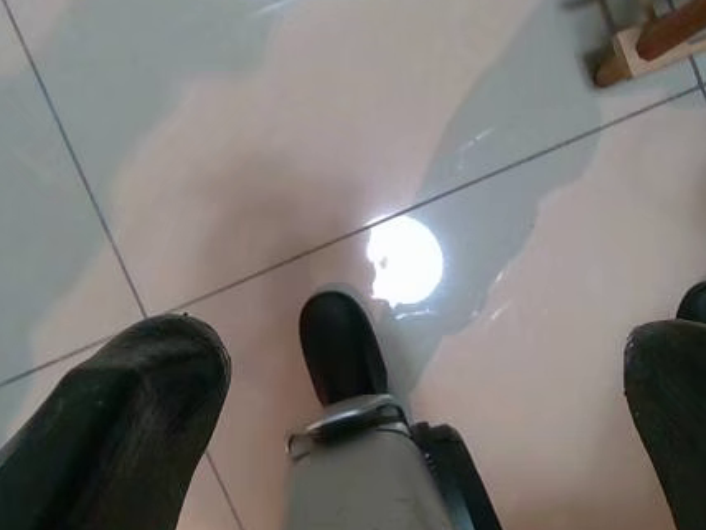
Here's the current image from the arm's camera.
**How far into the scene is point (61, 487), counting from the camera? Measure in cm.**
6.2 centimetres

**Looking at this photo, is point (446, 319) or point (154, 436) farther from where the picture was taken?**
Point (446, 319)

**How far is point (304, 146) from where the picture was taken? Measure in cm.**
66.2 centimetres

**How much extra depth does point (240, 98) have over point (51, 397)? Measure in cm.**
58.8 centimetres

